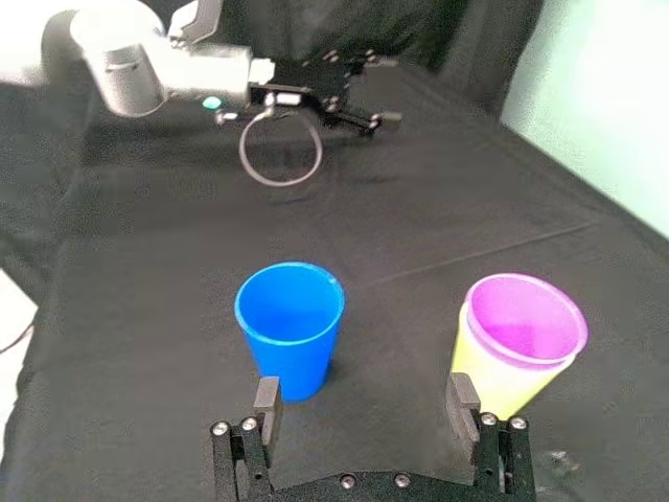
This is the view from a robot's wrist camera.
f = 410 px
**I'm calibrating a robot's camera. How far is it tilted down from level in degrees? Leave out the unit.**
42

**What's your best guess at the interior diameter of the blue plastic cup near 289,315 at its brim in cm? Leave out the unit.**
6.0

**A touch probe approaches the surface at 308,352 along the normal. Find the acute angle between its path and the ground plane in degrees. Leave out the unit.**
8

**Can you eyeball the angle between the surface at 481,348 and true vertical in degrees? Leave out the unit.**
1

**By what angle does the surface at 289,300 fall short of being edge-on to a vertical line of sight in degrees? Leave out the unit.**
7

